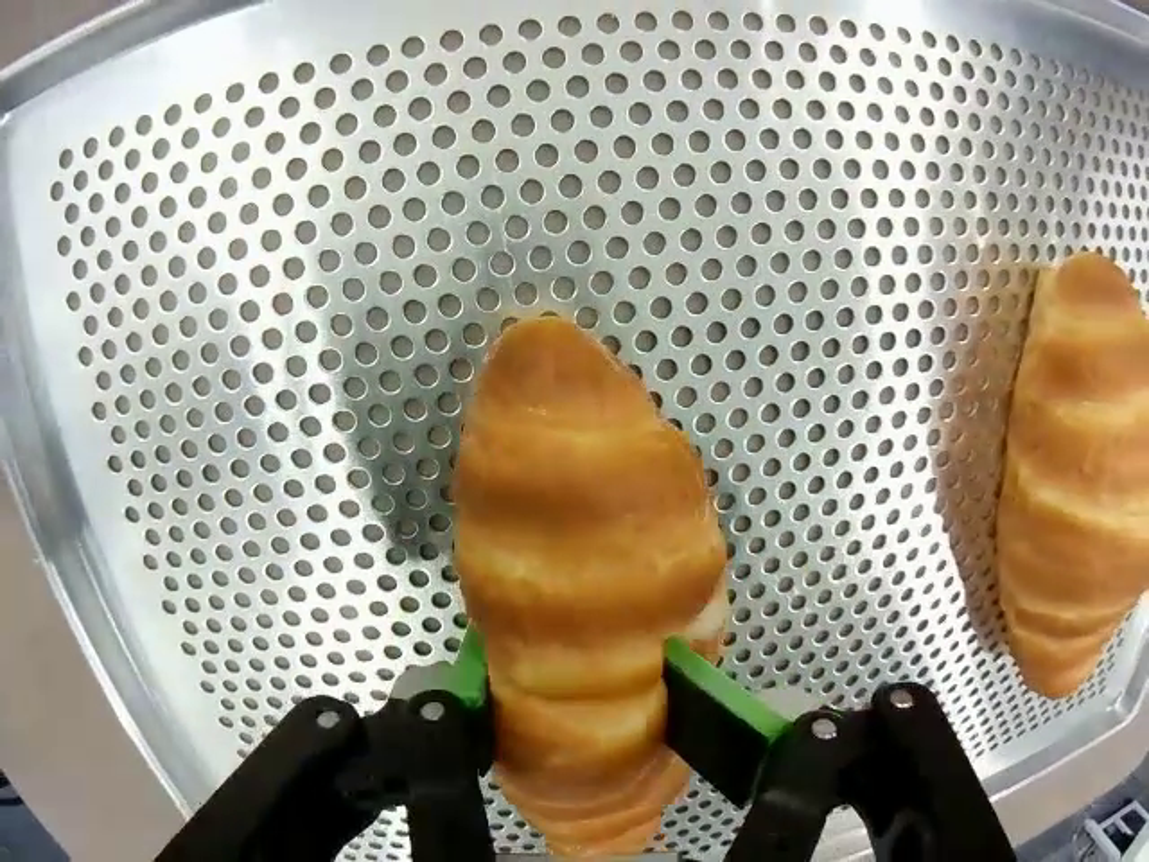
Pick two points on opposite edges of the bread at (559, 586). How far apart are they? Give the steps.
Physical size ≈ 4.9 cm
Edges: (463, 589), (723, 581)
Apparent size = √((723 - 463)² + (589 - 581)²) = 260 px
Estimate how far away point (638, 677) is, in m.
0.11
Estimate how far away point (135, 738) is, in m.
0.15
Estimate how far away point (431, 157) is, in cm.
12.2
